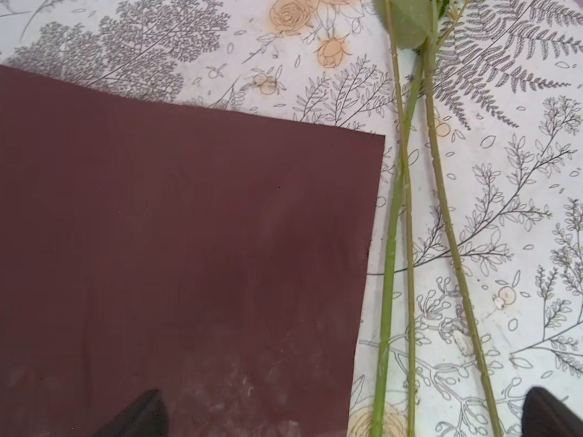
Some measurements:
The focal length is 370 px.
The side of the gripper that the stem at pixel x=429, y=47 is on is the right.
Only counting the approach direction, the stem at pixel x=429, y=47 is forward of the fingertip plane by 16.9 cm.
